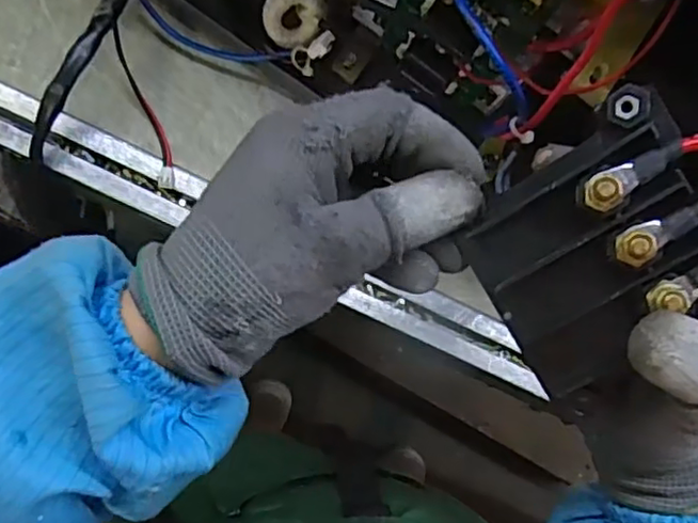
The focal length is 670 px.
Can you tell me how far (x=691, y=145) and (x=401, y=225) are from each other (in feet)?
0.330

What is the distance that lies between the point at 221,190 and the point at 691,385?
172 mm

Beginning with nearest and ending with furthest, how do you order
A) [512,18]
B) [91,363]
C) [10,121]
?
1. [91,363]
2. [512,18]
3. [10,121]

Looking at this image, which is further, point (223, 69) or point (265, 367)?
point (265, 367)

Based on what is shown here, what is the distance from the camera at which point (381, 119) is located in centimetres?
24.3

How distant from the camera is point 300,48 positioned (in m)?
0.478

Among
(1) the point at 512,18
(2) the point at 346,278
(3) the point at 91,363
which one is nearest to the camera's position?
(3) the point at 91,363

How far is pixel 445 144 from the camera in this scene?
0.247 meters

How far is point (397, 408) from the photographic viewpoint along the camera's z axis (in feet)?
4.084

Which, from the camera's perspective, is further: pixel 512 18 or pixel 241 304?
pixel 512 18

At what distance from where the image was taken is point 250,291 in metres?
0.223

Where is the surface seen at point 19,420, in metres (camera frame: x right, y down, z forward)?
(-0.111, 0.054, 0.222)

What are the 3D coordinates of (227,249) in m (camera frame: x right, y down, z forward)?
(-0.040, -0.003, 0.225)

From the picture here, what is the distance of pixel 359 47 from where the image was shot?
508mm

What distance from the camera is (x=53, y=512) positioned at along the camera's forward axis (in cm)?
23.5

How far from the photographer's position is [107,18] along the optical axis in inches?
18.33

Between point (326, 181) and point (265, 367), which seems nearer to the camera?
point (326, 181)

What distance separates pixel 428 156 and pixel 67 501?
0.604ft

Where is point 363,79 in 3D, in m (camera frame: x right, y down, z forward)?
(0.011, -0.132, 0.511)

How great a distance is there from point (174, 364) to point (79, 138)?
1.070ft

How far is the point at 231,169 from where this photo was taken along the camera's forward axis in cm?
24.2

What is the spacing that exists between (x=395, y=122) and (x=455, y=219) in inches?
1.59

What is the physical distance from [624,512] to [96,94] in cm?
43.9
